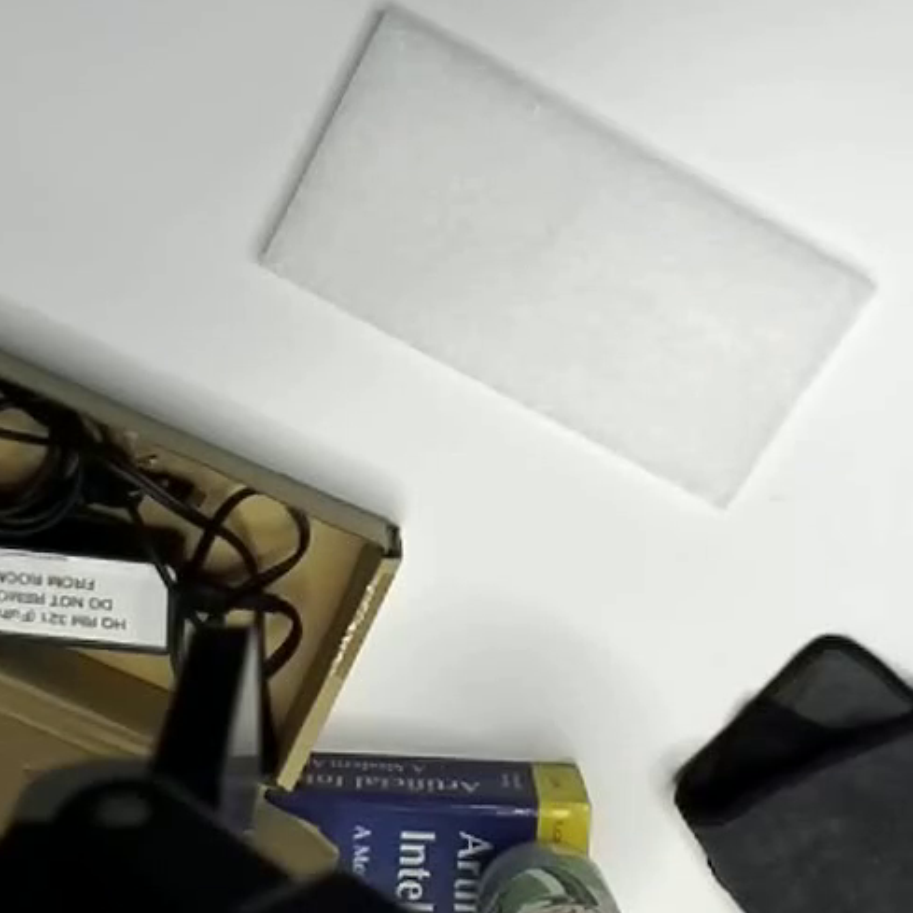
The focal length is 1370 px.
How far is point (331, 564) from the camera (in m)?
0.614
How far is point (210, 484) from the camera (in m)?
0.605
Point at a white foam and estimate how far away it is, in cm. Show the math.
Position in the image: (518, 241)
Opposite edges: (324, 134), (800, 392)
Size in pixels = sqrt((800 - 324)**2 + (392 - 134)**2) = 541 px
Physical size ~ 23.3 cm
Distance = focal length * physical size / size in pixels = 1370 * 23.3 / 541 = 59.0 cm
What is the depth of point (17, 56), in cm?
56.0
